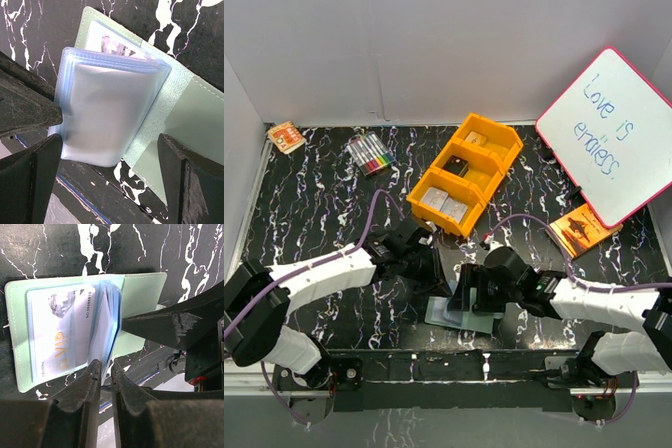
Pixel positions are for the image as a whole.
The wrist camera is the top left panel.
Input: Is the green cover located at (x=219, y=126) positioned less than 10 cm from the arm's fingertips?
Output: yes
